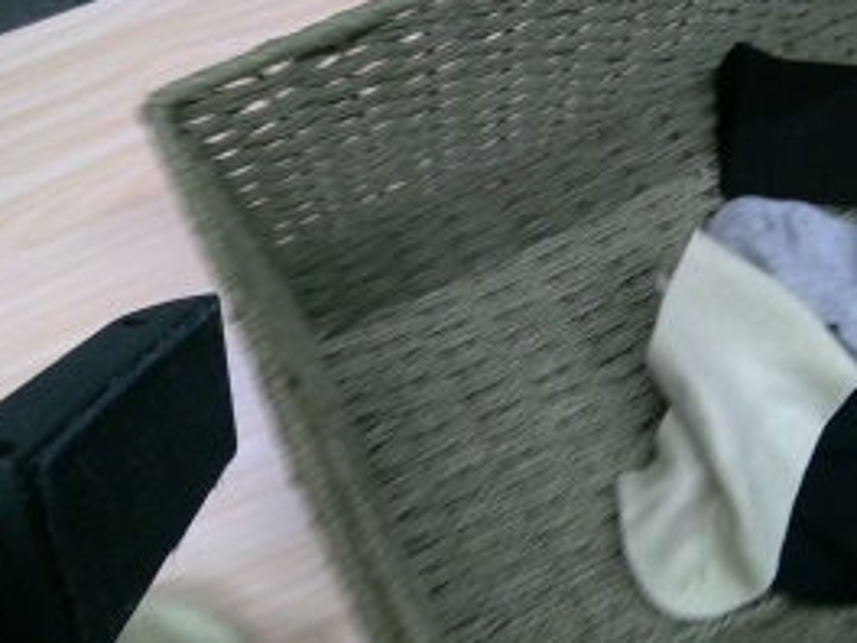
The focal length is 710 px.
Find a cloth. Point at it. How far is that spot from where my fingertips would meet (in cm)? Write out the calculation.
Where the fingertips would meet: pixel (572, 337), depth ≈ 11.2 cm
Cloth: pixel (754, 371), depth ≈ 25.5 cm
Ahead = object depth - fingertip depth = 25.5 - 11.2 = 14.3 cm
Right of the fingertips ≈ 7.9 cm
Down from the fingertips ≈ 1.5 cm
Distance = sqrt(ahead^2 + right^2 + down^2) = sqrt(14.3^2 + 7.9^2 + 1.5^2) = 16.4 cm
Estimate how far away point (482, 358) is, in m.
0.286
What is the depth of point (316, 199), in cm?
26.3
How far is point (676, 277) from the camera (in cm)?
25.5
